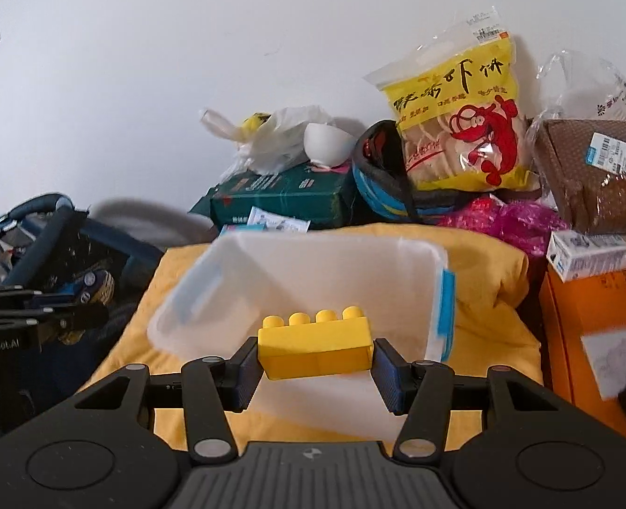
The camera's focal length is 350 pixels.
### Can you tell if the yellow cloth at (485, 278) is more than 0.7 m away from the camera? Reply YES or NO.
NO.

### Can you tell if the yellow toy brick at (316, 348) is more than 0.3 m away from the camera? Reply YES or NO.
NO.

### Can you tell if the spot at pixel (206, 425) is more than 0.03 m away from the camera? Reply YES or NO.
YES.

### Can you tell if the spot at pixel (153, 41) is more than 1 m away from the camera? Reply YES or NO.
NO.

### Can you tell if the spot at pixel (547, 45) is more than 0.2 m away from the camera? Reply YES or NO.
YES.

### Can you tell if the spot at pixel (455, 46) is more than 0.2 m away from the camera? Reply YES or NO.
YES.

